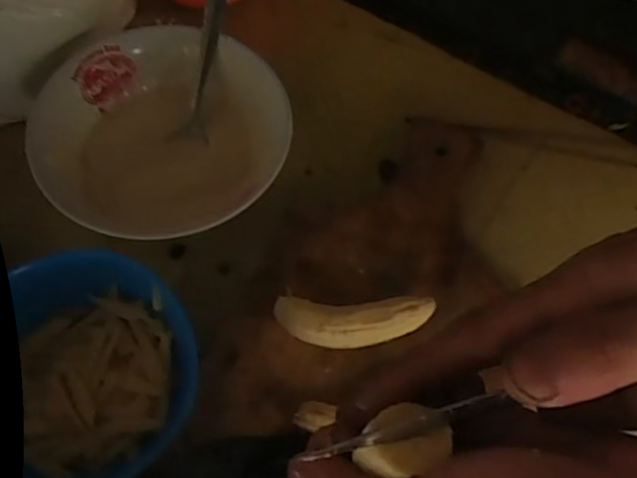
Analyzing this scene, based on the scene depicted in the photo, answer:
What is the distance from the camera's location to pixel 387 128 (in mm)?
461

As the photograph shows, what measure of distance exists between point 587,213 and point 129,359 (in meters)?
0.319

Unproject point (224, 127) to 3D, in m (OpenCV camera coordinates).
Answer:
(-0.062, -0.075, 0.408)

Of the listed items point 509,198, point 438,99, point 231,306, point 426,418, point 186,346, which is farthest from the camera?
point 438,99

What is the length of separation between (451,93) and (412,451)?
13.83 inches

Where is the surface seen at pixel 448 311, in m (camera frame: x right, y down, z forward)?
(0.080, 0.044, 0.375)

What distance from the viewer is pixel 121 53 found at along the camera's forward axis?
418 millimetres

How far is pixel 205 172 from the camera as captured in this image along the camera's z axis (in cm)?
40.4

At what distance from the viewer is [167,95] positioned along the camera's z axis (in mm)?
432

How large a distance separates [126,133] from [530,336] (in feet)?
1.072

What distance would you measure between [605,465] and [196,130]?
32.4cm

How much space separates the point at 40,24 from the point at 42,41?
1.4 cm

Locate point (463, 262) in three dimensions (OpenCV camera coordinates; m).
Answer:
(0.093, 0.015, 0.395)

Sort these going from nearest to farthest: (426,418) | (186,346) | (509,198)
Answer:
1. (426,418)
2. (186,346)
3. (509,198)

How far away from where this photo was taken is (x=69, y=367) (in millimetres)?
353

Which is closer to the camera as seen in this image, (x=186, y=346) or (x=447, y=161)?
(x=186, y=346)

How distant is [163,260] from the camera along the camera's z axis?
0.405 metres

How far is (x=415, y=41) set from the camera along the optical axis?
50.5 centimetres

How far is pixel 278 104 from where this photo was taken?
1.272ft

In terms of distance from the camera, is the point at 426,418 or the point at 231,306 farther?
the point at 231,306

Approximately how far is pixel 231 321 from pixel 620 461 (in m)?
0.244

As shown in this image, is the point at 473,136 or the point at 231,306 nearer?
the point at 231,306

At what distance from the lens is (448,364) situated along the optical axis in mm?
189
